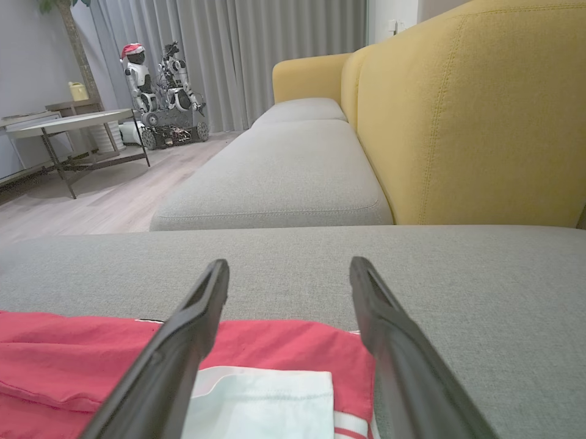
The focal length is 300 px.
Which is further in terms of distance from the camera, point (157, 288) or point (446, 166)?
point (446, 166)

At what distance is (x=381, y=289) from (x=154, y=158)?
307.7 centimetres

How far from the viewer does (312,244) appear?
1.356 feet

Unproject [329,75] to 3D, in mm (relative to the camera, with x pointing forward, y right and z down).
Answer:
(2683, 313, -1228)

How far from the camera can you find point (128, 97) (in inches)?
147.12

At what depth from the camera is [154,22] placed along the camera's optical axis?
3429 mm

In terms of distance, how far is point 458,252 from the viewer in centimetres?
37.3

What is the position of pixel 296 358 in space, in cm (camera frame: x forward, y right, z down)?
(21.6, 0.2, 10.3)

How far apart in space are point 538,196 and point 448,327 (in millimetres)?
400

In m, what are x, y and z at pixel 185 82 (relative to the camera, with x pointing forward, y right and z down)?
(3.280, -1.153, -1.458)

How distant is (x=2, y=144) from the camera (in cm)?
202.0

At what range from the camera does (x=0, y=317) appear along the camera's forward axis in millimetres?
289

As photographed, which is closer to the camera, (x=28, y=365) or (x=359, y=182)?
(x=28, y=365)

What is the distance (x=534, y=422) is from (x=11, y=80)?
3444 mm

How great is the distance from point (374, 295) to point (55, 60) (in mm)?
3790

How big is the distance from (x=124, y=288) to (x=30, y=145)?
2.687 metres

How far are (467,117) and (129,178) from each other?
7.632 ft

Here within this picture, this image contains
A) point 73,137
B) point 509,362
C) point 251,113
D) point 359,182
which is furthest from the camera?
point 251,113

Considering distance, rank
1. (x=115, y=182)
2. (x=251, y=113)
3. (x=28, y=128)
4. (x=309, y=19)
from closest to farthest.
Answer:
(x=28, y=128)
(x=115, y=182)
(x=309, y=19)
(x=251, y=113)

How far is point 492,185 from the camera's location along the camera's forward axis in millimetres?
515

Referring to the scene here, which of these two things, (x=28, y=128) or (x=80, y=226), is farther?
(x=28, y=128)

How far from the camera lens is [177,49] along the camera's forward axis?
3.284m

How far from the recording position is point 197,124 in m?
3.379
